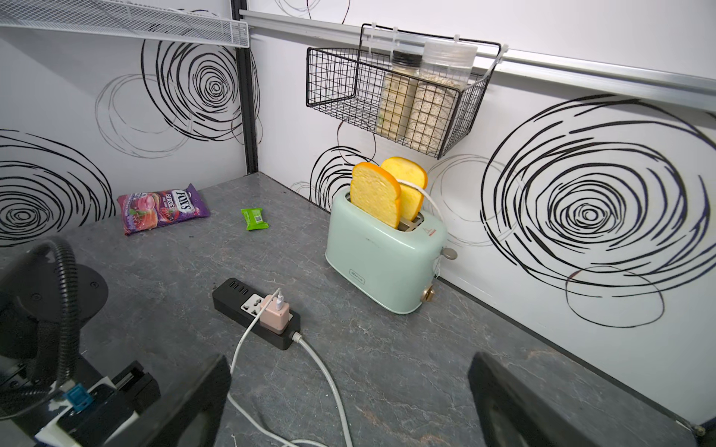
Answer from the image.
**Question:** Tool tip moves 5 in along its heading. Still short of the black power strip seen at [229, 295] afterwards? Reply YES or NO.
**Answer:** YES.

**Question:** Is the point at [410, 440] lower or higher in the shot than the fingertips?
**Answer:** Lower.

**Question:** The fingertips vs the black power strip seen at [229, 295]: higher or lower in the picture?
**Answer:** Lower.

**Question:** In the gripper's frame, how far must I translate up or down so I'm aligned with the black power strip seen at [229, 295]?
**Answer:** 8.3 in down.

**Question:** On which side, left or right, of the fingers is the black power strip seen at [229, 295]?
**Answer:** Left.

